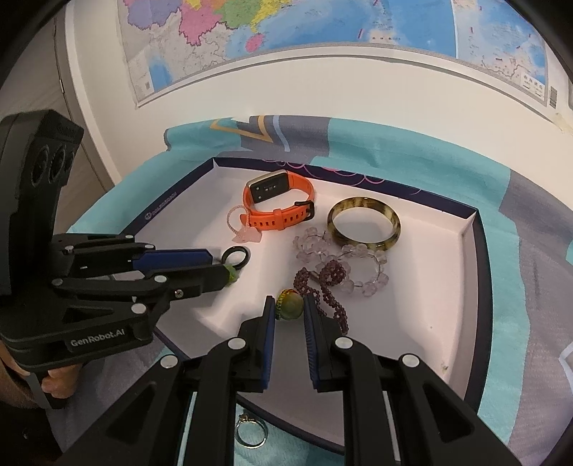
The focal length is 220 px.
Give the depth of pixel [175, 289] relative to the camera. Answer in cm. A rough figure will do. 11 cm
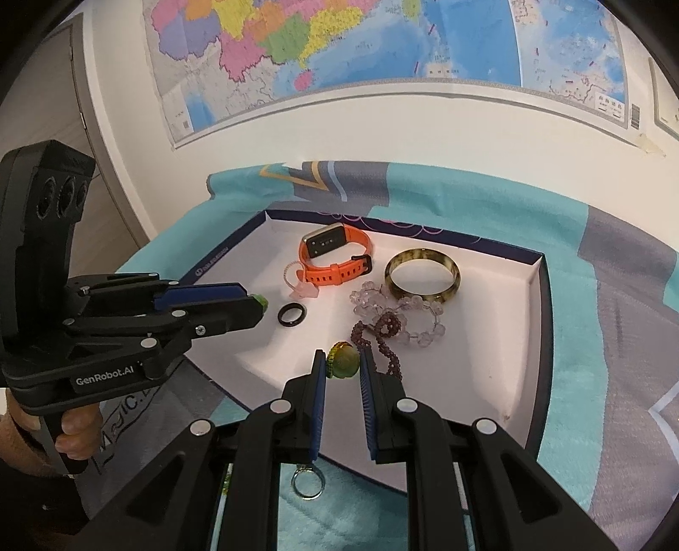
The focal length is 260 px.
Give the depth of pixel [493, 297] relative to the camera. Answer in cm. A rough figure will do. 18 cm
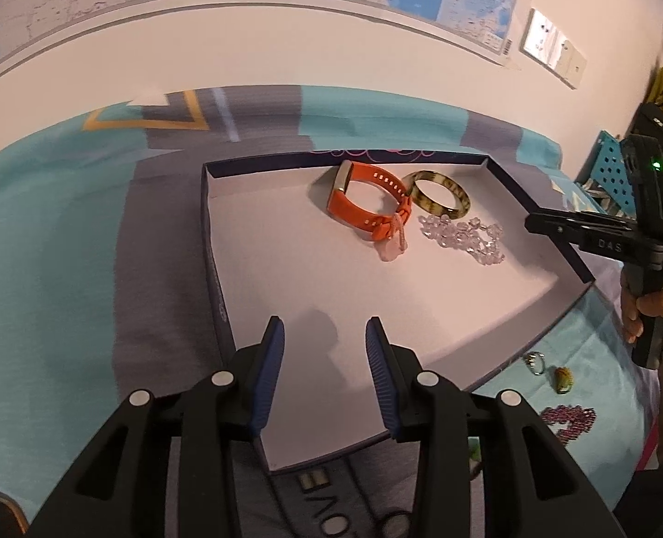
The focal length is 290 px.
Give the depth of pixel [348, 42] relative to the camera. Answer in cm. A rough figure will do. 24 cm
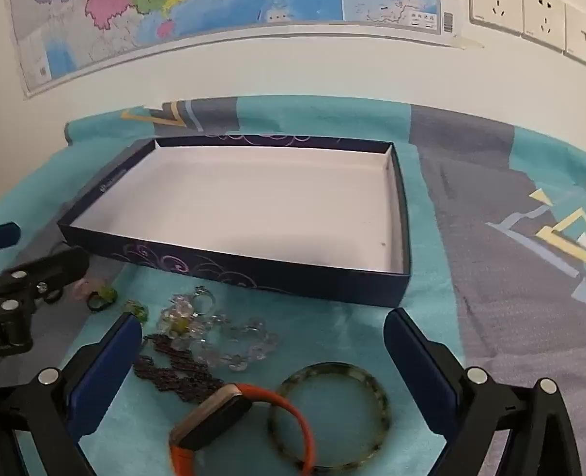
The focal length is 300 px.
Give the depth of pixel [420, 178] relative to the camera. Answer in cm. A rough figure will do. 29 cm
